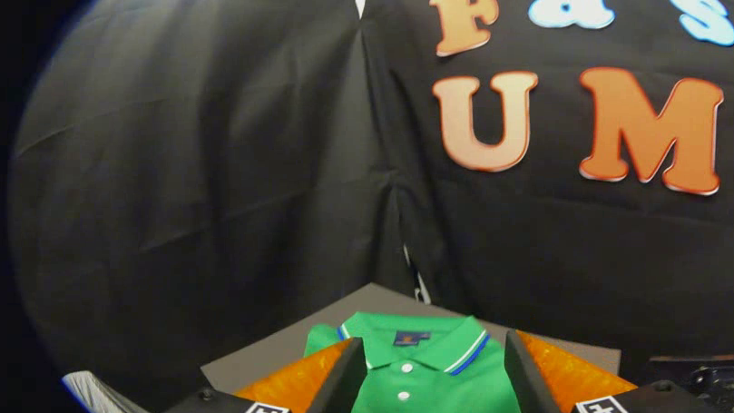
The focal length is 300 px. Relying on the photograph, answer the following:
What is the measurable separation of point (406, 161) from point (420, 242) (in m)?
0.384

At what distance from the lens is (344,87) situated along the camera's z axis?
97.6cm

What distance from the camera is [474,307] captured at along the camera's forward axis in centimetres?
106.0

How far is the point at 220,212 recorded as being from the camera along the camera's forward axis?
0.752m

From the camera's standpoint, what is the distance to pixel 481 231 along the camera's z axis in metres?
0.945

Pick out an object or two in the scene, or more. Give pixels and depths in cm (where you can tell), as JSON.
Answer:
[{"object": "grey tabletop", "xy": [247, 367], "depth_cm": 29.4}, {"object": "orange mat", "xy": [572, 378]}]

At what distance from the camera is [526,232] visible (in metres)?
0.804

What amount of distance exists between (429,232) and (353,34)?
955mm

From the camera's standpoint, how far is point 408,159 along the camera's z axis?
112.1 centimetres

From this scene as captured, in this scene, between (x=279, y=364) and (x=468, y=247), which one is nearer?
(x=279, y=364)

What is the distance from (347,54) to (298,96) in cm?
28.9

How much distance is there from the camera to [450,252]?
1106 mm

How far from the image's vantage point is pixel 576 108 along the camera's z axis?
0.583 meters

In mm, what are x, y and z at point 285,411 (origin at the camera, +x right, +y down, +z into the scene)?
(-31, 71, 69)

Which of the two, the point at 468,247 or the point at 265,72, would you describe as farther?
the point at 468,247

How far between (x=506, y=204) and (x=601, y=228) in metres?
0.309

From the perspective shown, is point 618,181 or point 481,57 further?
point 481,57

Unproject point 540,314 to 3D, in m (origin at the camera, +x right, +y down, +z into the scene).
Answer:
(0.569, 0.423, 0.816)
